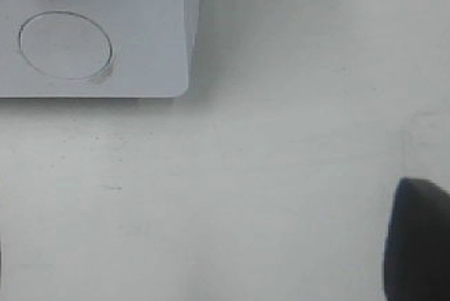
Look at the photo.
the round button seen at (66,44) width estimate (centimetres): 3.5
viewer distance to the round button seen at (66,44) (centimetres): 26.2
